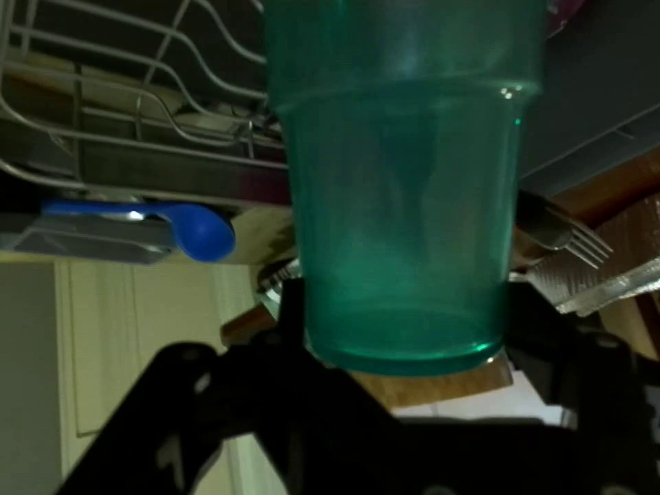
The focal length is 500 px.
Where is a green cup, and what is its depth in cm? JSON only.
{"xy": [404, 78], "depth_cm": 11.8}
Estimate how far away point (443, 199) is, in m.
0.129
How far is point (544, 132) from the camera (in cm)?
30.5
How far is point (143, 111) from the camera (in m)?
0.372
